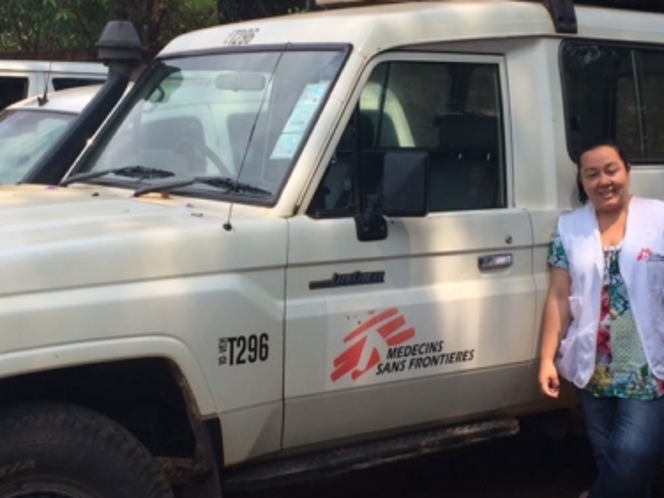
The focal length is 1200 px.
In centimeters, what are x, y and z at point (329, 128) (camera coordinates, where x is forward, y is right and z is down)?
(402, -1, -41)

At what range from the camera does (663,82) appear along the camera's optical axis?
5.03 metres

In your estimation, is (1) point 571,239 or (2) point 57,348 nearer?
(2) point 57,348

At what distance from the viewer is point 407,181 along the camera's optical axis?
384 cm

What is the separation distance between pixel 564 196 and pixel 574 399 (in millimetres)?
835

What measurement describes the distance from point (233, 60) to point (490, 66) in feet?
3.18

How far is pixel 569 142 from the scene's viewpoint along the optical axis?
4644mm

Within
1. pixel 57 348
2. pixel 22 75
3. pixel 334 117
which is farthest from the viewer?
pixel 22 75

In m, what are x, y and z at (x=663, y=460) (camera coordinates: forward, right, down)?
(4.95, 1.34, 0.85)

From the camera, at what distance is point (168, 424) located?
13.1 ft

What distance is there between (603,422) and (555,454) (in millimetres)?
1666

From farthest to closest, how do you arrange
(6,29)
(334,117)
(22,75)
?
(6,29) → (22,75) → (334,117)

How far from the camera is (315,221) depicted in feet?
12.9

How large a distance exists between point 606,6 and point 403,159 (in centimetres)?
198

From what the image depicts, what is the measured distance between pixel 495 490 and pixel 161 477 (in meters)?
2.28

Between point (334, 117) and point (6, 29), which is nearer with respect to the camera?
point (334, 117)

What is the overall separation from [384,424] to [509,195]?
39.2 inches

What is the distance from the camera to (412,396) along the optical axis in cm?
425

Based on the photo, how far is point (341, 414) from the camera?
4.09 meters

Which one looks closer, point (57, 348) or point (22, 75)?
point (57, 348)

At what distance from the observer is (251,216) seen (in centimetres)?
386

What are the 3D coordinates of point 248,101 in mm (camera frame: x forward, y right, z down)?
(4315, -303, -533)

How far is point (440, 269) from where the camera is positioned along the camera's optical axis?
426 cm
